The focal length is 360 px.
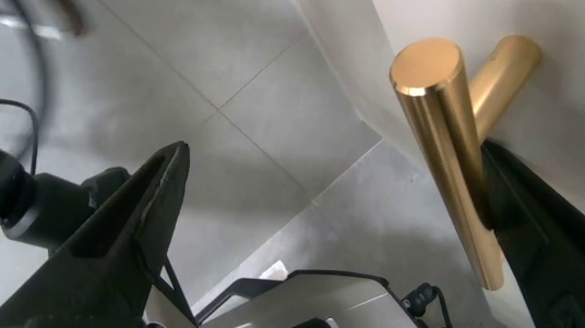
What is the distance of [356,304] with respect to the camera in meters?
0.526

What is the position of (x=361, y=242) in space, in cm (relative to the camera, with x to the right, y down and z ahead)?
(16.3, 18.4, 83.0)

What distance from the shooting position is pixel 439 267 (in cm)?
72.1

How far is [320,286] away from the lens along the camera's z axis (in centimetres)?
57.5

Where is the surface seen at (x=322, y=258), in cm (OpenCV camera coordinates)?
(7.3, 23.0, 86.2)

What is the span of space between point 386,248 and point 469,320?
0.693ft

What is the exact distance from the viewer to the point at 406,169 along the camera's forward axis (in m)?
0.859

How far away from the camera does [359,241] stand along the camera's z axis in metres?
0.833

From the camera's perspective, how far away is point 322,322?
0.542 m

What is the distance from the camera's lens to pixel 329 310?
54.4 centimetres

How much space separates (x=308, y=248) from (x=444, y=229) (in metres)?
0.329

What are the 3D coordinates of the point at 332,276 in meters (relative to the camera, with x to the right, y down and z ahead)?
(0.065, 0.183, 0.579)

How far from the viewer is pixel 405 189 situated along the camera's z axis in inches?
32.97

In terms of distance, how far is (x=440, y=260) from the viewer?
725mm
